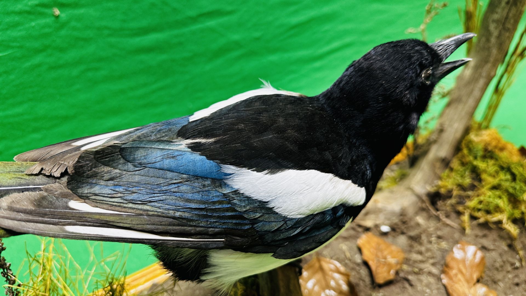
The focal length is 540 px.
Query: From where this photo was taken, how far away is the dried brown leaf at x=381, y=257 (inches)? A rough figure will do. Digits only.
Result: 16
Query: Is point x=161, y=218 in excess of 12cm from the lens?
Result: Yes.
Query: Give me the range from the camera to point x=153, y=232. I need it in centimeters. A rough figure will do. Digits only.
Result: 29
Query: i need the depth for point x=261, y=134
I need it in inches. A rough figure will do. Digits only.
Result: 12
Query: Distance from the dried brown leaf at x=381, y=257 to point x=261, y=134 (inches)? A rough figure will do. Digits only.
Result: 6
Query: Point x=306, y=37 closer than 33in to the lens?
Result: Yes.
